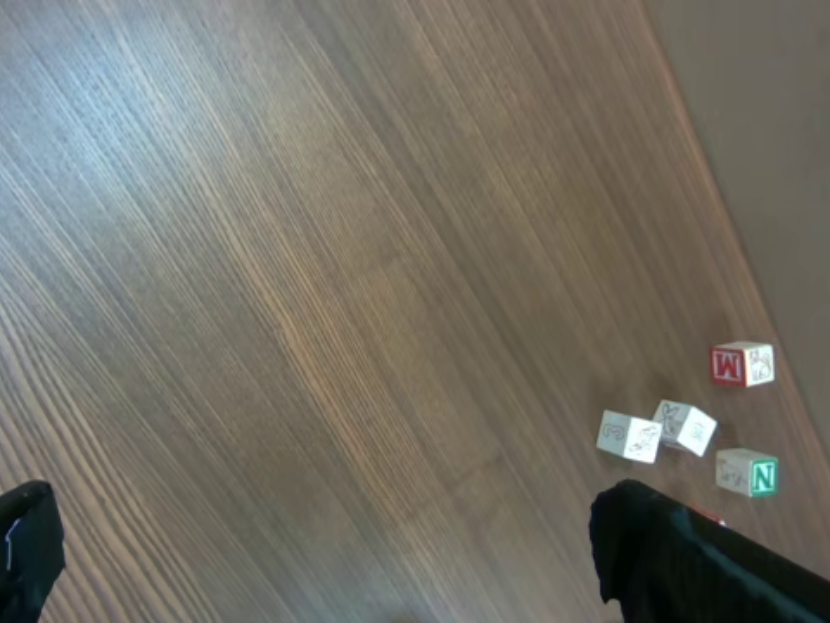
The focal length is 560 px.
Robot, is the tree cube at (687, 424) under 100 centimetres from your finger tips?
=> yes
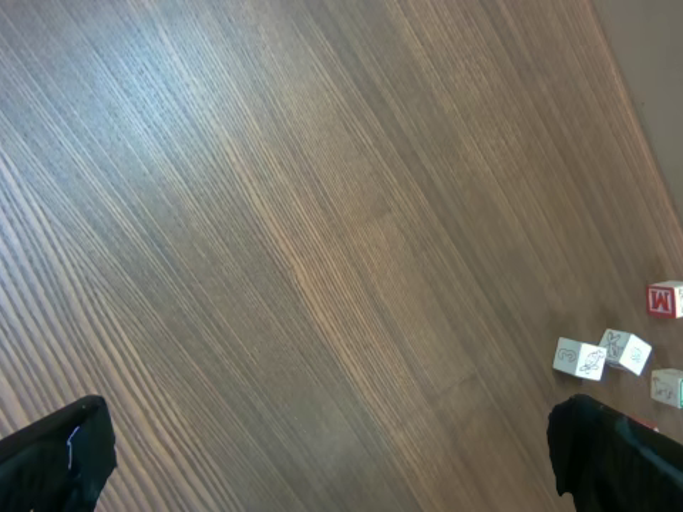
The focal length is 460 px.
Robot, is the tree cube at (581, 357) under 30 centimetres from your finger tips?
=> no
